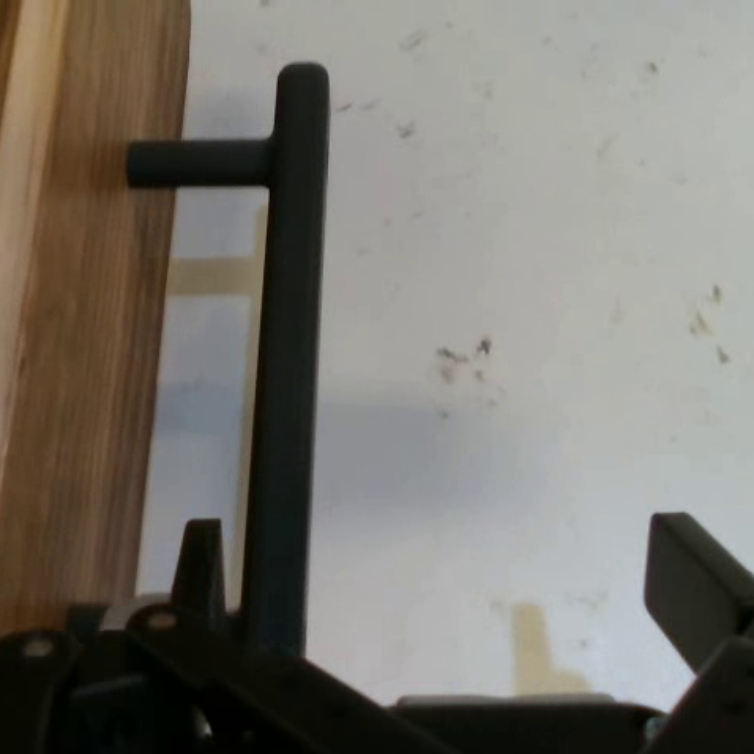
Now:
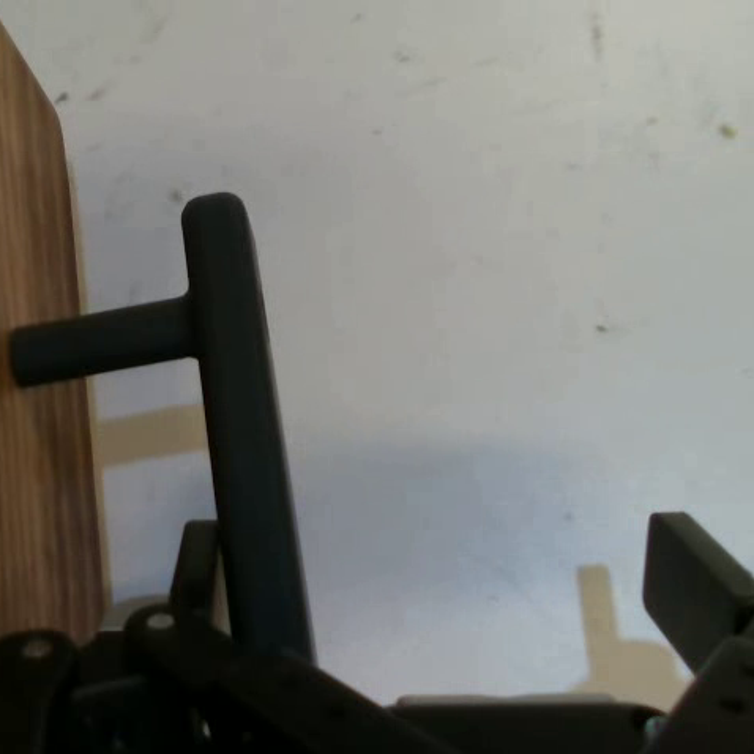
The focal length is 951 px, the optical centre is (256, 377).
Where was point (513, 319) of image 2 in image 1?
out of view
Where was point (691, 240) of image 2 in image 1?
out of view
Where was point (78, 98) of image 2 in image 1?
out of view
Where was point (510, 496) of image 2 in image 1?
out of view
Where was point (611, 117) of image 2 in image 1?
out of view
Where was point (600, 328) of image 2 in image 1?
out of view
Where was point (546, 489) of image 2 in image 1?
out of view
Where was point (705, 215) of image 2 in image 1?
out of view
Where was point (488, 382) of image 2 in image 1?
out of view
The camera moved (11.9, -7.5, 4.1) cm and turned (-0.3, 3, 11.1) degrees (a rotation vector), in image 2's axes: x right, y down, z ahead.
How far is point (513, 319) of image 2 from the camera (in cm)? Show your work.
In image 1: out of view, so can't triangulate
Depth by eye ~ 25.8 cm
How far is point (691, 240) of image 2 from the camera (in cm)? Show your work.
In image 1: out of view, so can't triangulate
Depth by eye ~ 25.6 cm
